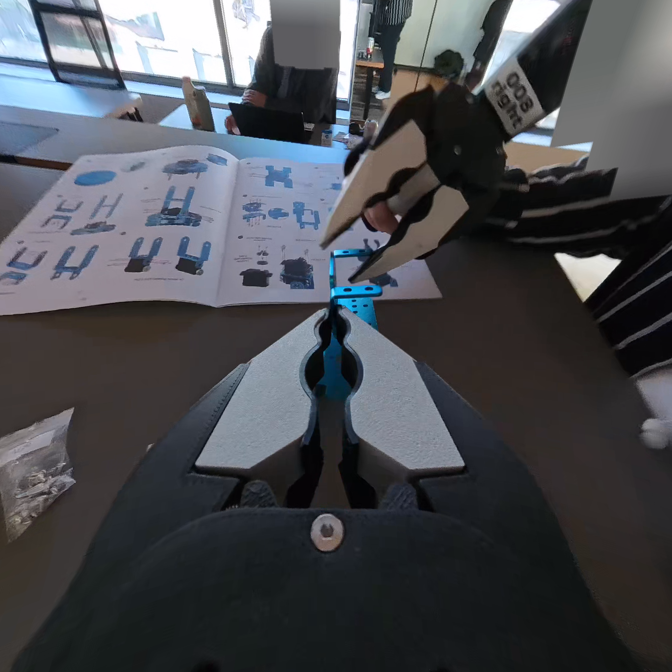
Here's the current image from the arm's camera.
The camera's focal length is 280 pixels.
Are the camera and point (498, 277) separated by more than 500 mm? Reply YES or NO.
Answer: NO
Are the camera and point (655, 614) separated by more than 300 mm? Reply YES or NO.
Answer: NO
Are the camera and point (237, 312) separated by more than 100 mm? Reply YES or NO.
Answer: YES
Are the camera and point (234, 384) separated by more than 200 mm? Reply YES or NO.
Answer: NO
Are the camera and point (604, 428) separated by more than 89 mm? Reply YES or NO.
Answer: YES
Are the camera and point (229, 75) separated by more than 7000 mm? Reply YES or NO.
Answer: NO
